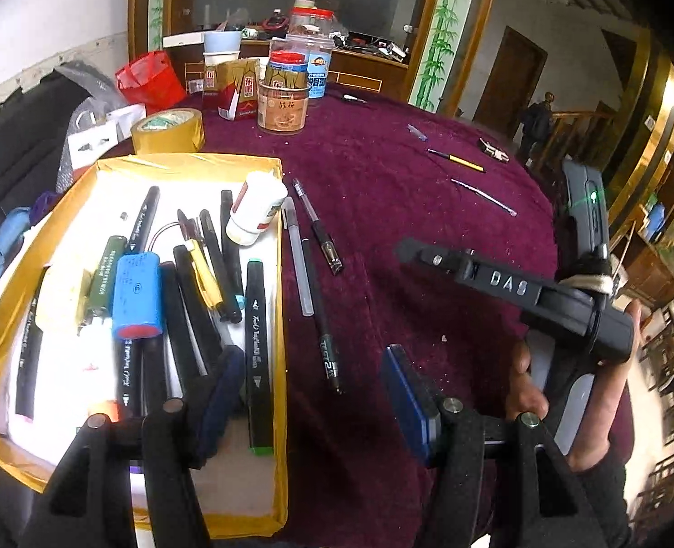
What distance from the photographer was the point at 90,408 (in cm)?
10.1

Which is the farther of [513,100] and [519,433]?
[513,100]

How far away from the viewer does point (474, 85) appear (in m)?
3.395

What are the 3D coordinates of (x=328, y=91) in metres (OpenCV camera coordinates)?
(-0.012, -0.459, 0.598)

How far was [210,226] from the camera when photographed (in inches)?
8.86

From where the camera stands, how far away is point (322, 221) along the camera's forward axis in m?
0.284

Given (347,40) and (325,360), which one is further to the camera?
(347,40)

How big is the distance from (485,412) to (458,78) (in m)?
1.420

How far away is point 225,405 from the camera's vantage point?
3.31 inches

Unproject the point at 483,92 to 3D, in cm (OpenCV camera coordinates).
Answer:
(247.9, -295.1, 343.7)

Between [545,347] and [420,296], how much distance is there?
13.0cm

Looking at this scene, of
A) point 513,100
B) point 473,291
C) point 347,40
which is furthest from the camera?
point 513,100

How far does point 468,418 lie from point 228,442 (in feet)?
0.429

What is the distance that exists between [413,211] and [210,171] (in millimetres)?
243

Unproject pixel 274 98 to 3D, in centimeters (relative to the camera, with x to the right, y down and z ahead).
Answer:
(-8.8, -26.5, 35.5)

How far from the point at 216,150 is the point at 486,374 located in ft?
1.375

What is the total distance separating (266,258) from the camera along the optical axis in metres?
0.223

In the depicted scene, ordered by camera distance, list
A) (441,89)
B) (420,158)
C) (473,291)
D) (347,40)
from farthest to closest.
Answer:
(441,89), (347,40), (420,158), (473,291)

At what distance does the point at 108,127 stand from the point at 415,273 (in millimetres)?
911

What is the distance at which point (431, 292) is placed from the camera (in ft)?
0.841

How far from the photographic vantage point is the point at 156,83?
2.252 feet

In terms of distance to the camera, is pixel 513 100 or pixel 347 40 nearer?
pixel 347 40

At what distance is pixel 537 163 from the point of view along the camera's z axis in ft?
8.158
